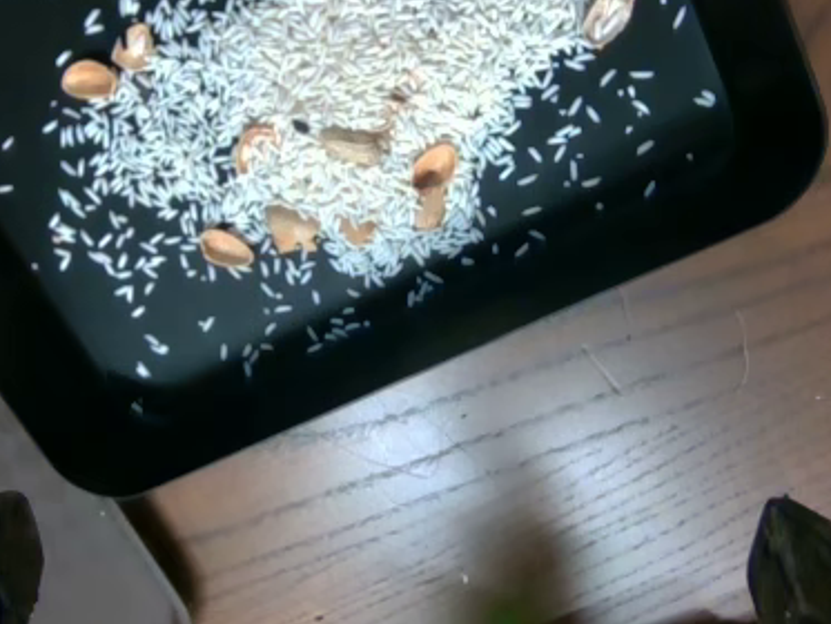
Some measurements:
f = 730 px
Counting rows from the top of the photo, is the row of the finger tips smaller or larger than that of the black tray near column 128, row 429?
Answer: The row number is larger for the finger tips.
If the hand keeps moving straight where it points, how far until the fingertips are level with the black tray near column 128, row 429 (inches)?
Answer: Approx. 6.5 in.
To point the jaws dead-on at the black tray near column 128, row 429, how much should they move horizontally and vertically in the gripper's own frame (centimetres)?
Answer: Move 10.3 cm to the left and 9.6 cm down.
